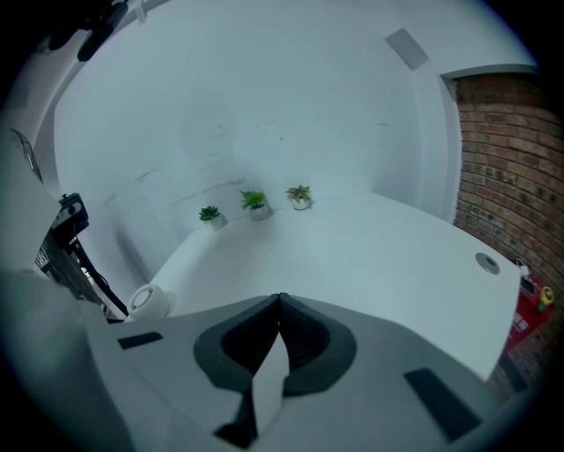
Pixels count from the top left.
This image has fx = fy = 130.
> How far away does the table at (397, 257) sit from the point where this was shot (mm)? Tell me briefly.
It's 200mm away.
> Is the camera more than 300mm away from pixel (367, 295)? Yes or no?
no
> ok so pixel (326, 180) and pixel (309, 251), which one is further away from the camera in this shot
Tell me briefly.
The farther one is pixel (326, 180).
